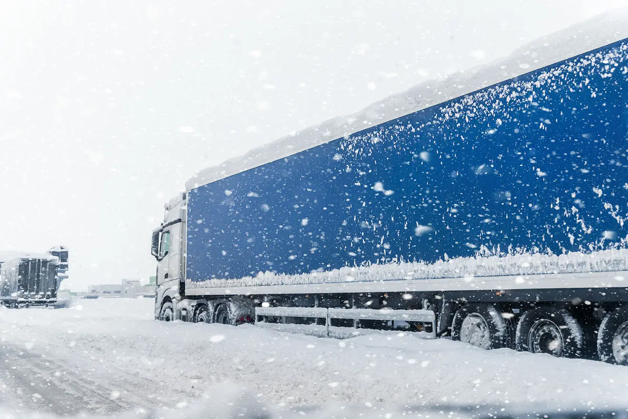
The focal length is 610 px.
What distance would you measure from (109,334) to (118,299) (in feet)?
144

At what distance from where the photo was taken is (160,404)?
19.7ft

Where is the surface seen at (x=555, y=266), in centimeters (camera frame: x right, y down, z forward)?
(281, 66, 711)

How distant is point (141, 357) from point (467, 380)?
17.5ft

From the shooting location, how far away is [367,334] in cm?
1043

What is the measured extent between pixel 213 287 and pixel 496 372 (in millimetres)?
8529

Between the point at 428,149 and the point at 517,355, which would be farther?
the point at 428,149

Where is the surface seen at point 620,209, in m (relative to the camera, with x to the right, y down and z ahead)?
(3.23, 0.00, 6.46)

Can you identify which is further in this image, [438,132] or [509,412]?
[438,132]

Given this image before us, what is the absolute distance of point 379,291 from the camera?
959cm

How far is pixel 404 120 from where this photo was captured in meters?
9.23

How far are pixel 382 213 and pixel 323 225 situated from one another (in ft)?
4.95

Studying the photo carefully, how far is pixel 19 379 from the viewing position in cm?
799

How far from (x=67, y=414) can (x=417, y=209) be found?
17.3ft

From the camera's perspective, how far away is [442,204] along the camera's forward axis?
845 cm

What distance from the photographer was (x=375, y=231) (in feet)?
31.3

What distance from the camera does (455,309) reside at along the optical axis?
8.98 metres

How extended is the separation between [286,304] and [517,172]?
6269 mm

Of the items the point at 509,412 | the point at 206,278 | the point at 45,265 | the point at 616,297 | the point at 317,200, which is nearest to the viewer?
the point at 509,412

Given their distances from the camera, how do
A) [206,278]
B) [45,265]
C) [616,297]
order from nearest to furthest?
1. [616,297]
2. [206,278]
3. [45,265]

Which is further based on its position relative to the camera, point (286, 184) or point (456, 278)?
point (286, 184)

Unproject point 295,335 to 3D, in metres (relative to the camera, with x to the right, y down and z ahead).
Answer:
(-0.35, 2.38, 11.59)

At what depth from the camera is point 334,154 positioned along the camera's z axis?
10539 mm
